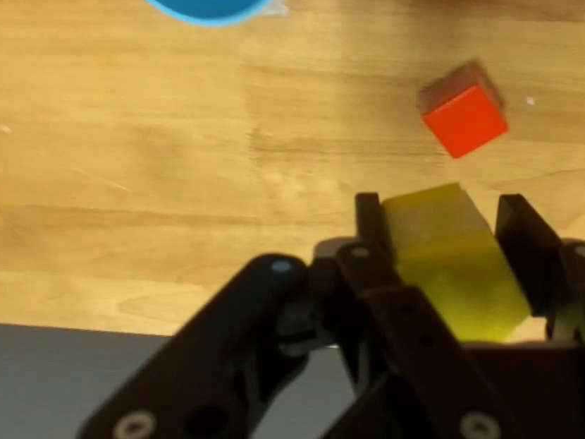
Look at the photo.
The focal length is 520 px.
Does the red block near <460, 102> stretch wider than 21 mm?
yes
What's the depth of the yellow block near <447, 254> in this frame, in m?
0.14
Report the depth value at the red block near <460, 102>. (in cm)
32
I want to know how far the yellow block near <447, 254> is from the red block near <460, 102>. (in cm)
20
